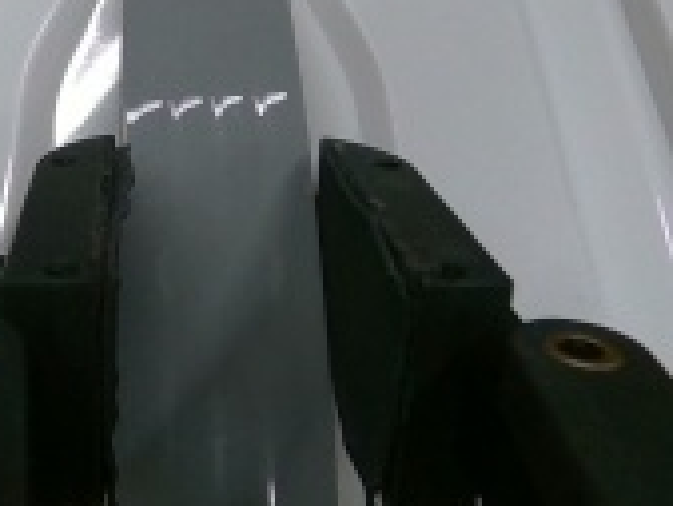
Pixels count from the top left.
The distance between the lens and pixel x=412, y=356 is 3.1 inches.
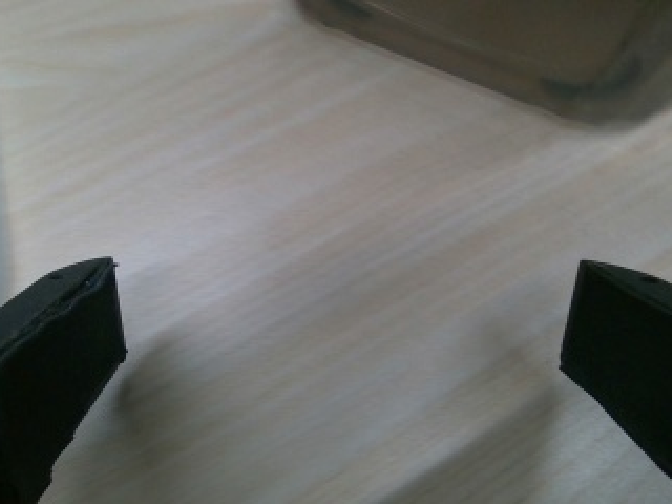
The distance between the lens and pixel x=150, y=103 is 5.2 inches.
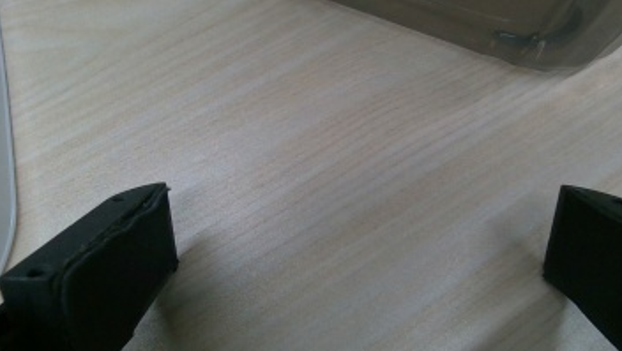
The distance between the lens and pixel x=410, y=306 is 3.7 inches.
